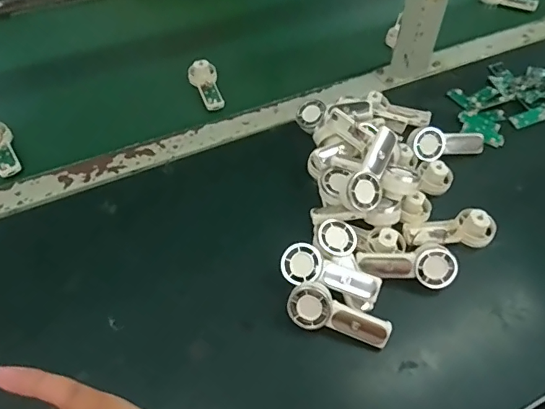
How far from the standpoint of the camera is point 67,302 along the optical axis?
1.464ft

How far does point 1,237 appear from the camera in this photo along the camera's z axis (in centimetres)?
48.6

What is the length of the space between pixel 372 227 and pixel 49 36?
649mm

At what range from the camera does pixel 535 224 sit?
50.9 cm

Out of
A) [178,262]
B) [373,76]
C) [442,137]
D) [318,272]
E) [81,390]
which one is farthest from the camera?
[373,76]

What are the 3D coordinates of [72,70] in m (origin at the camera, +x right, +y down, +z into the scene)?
(-0.305, -0.205, 0.697)

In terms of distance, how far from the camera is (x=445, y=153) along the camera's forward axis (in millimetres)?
559

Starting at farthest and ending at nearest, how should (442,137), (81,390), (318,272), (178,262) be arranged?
1. (442,137)
2. (178,262)
3. (318,272)
4. (81,390)

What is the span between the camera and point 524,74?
652 mm

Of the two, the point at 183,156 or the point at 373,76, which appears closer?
the point at 183,156

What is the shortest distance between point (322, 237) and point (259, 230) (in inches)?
3.29

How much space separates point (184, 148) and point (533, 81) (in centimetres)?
48.9

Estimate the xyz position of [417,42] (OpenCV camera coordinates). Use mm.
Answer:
(195, -218, 612)

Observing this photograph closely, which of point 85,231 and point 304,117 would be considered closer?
point 85,231

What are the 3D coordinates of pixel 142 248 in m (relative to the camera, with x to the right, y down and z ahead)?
(-0.138, 0.046, 0.490)

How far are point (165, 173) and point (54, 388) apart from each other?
339 mm

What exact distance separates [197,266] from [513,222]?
35.2 centimetres

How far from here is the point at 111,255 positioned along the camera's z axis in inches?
18.89

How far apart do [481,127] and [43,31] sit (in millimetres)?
715

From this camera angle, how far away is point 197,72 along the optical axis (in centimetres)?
64.7

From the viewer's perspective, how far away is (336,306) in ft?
1.367

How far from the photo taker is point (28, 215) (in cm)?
50.8
